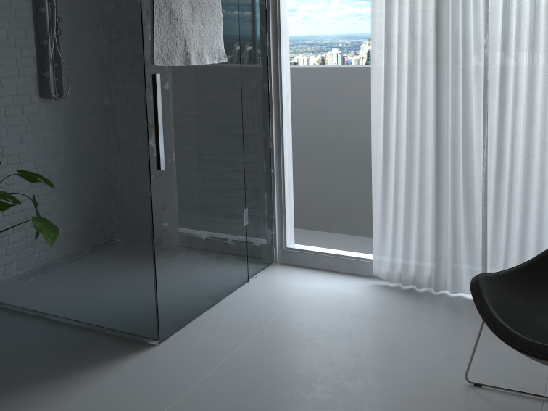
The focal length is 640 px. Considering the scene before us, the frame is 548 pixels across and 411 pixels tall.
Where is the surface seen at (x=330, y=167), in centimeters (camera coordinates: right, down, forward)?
(34, -23, 387)

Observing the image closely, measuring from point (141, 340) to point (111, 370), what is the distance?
0.28m

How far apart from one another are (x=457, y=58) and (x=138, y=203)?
5.78 ft

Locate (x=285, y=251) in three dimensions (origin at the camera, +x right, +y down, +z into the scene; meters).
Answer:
(0.07, 0.29, 4.09)

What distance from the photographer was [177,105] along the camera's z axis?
3.03m

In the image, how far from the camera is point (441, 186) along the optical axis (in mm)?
3436

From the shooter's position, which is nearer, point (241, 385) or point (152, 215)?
point (241, 385)

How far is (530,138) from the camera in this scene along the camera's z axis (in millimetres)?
3155

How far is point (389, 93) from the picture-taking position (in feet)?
11.3

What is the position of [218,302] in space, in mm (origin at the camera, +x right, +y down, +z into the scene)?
(-300, 518, 3563)

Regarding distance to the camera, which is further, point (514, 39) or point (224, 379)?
point (514, 39)

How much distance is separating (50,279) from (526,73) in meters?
2.63

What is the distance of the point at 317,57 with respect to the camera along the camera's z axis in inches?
147

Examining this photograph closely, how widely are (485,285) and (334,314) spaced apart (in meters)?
1.00

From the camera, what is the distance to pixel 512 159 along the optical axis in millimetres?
3231

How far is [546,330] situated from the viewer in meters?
2.50

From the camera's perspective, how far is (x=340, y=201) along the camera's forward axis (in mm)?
3893

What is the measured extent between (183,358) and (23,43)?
1.70 metres

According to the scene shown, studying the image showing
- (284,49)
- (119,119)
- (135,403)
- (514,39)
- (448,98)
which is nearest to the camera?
(135,403)

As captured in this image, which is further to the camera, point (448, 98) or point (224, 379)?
point (448, 98)

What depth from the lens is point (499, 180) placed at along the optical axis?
10.7ft

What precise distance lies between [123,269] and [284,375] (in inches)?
36.1

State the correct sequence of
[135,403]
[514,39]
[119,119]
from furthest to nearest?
[514,39] → [119,119] → [135,403]
